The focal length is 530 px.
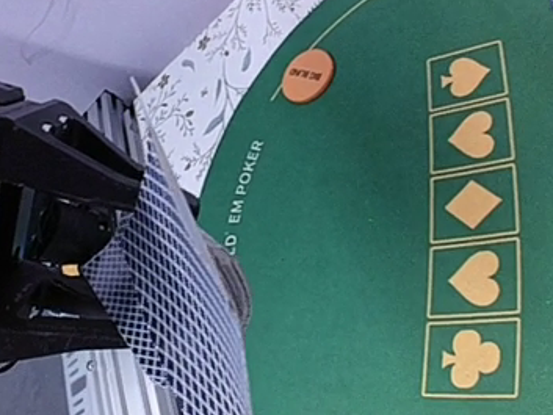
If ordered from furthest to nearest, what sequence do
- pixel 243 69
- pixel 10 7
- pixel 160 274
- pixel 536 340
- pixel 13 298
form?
1. pixel 10 7
2. pixel 243 69
3. pixel 536 340
4. pixel 13 298
5. pixel 160 274

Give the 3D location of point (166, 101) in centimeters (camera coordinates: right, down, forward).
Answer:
(-11.6, -11.3, 55.2)

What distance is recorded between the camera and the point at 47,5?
1.767ft

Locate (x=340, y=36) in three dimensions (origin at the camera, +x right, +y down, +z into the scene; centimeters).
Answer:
(5.3, -13.9, 41.9)

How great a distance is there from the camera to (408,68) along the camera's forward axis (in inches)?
14.45

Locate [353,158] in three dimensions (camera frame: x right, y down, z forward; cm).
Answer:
(5.4, -3.4, 37.1)

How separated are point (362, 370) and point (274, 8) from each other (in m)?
0.344

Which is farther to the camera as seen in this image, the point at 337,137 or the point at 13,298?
the point at 337,137

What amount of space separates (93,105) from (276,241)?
396mm

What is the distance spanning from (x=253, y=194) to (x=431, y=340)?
189mm

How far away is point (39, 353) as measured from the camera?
188 millimetres

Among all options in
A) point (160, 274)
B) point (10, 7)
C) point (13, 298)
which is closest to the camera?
point (160, 274)

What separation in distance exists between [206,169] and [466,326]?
0.272 metres

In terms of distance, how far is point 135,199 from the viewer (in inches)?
7.43

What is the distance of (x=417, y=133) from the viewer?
345mm

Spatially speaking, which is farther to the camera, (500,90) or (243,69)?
(243,69)

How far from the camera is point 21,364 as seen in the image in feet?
1.851

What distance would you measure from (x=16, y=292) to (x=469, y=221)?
24.4 cm

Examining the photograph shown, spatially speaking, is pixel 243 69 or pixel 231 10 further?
pixel 231 10

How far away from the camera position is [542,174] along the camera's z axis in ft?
0.923

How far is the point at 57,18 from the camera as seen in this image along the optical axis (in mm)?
555

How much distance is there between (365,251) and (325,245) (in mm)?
33

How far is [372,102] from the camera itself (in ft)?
1.238
